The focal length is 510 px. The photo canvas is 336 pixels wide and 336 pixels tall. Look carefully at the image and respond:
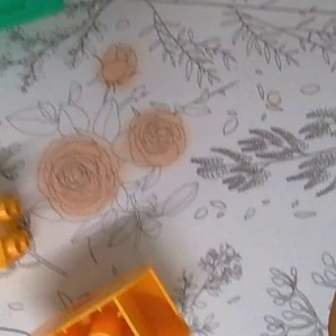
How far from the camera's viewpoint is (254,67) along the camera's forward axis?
246 millimetres

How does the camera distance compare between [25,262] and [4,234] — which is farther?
[25,262]

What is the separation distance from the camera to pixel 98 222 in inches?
9.54

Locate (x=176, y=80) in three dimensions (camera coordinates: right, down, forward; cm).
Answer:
(0.3, -4.2, 24.4)

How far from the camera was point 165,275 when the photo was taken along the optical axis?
24.3 cm

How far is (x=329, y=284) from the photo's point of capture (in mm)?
245

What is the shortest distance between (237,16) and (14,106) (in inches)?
4.54

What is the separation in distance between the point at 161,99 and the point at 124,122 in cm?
2.0

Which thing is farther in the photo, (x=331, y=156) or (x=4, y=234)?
(x=331, y=156)

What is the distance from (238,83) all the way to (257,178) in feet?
0.147

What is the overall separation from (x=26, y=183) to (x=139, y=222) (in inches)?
2.23

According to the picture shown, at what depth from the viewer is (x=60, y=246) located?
242 mm

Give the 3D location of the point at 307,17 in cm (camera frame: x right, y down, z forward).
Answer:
(6.4, -7.0, 24.7)

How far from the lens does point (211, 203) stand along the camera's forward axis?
0.244m

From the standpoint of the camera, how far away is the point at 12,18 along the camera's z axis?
0.689 feet

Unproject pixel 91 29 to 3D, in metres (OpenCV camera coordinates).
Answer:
(-0.037, -0.068, 0.243)

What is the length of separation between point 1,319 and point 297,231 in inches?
5.61

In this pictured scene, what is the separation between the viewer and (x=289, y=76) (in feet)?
0.807

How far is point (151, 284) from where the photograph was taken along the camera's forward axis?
22.4cm

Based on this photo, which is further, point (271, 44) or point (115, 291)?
point (271, 44)

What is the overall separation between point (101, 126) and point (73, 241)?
5.6cm
